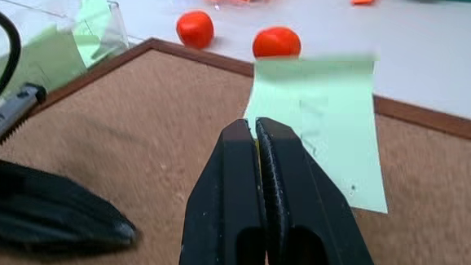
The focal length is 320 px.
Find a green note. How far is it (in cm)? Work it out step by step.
Pixel: (94, 16)
Edges: (74, 28), (104, 32)
Span in the image = sqrt((104 - 74)**2 + (32 - 28)**2) = 30 px
True span ~ 2.9 cm
Distance from the camera = focal length * true span / span in the image = 320 * 2.9 / 30 = 30.9 cm
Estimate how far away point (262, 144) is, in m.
0.083
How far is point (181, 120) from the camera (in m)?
0.223
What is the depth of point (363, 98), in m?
0.140
